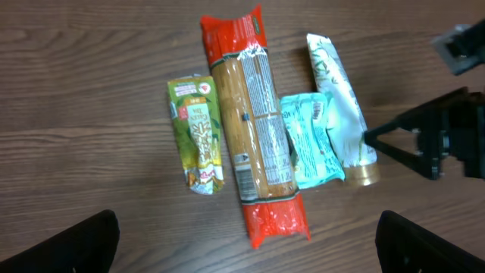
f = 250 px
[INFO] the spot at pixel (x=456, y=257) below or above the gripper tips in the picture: Below.
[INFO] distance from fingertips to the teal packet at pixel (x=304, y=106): 25.8 cm.
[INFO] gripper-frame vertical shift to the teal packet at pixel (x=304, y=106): 3.5 cm down.
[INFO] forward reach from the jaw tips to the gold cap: 19.6 cm.
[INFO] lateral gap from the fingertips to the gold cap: 15.6 cm to the right.
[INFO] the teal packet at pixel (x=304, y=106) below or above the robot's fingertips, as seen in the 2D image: Above.
